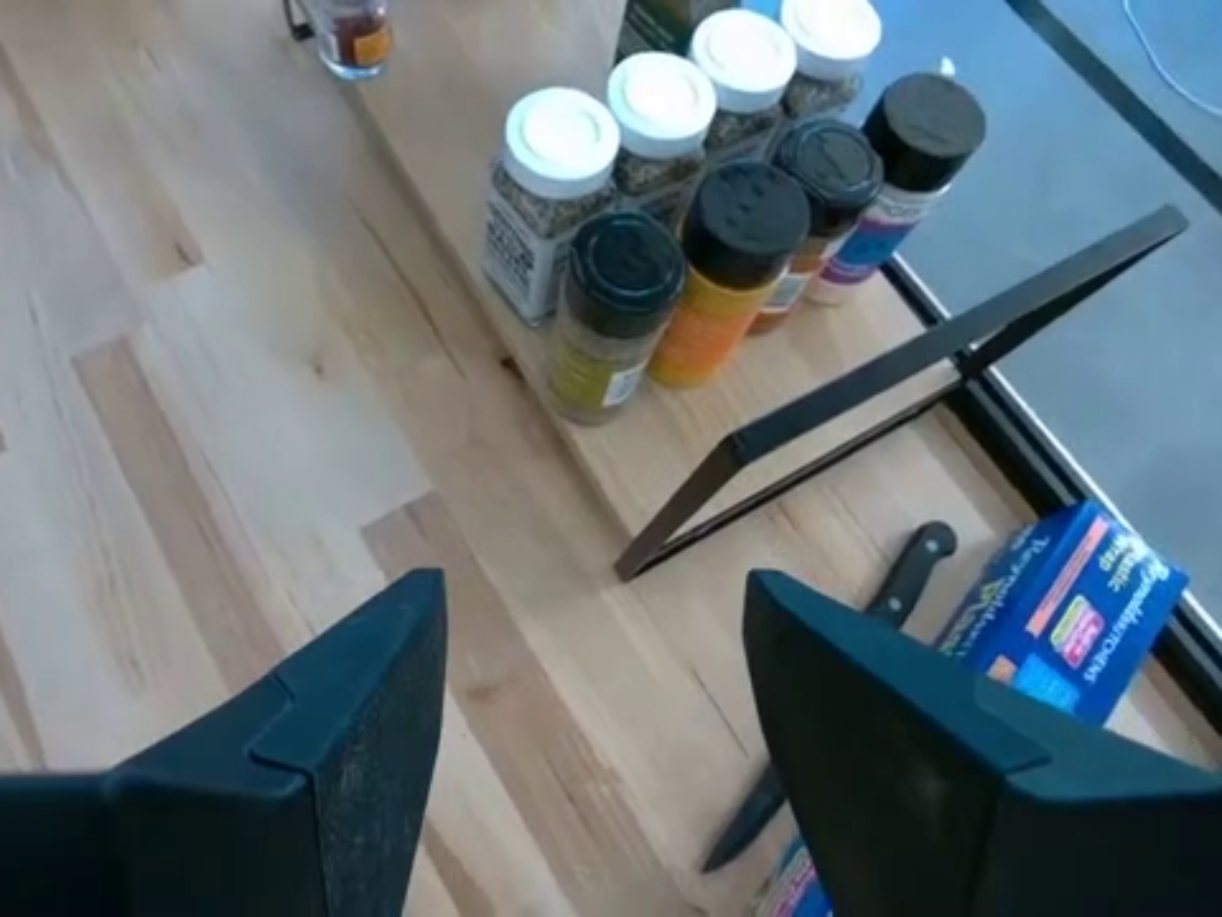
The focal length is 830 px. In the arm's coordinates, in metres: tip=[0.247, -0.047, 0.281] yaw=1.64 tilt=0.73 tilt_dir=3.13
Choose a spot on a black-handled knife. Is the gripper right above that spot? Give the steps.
Black-handled knife: at (933, 543)
Spot straight below the gripper: (500, 730)
Error right in the image ≈ 0.222 m
Error up in the image ≈ 0.093 m
Image right, in the arm's axes = (cos(yaw), sin(yaw)) = (cos(1.64), sin(1.64)) = (-0.069, 0.998)
Image up, in the arm's axes = (-sin(yaw), cos(yaw)) = (-0.998, -0.069)
Move = error right × image right + error up × image up = 0.222 × (-0.069, 0.998) + 0.093 × (-0.998, -0.069) = (-0.108, 0.215) m
Target = tip + move = (0.247, -0.047) + (-0.108, 0.215) = (0.139, 0.168) m
Distance to move = √((-0.108)² + 0.215²) = 0.241 m
Lined up (within 0.02 m)? 0.241 ≥ 0.02, so no
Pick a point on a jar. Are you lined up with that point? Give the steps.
Jar: at (627, 268)
Spot straight below the gripper: (500, 730)
Error right in the image ≈ 0.038 m
Error up in the image ≈ 0.153 m
Image right, in the arm's axes = (cos(yaw), sin(yaw)) = (cos(1.64), sin(1.64)) = (-0.069, 0.998)
Image up, in the arm's axes = (-sin(yaw), cos(yaw)) = (-0.998, -0.069)
Move = error right × image right + error up × image up = 0.038 × (-0.069, 0.998) + 0.153 × (-0.998, -0.069) = (-0.155, 0.027) m
Target = tip + move = (0.247, -0.047) + (-0.155, 0.027) = (0.092, -0.020) m
Distance to move = √((-0.155)² + 0.027²) = 0.157 m
Lined up (within 0.02 m)? 0.157 ≥ 0.02, so no
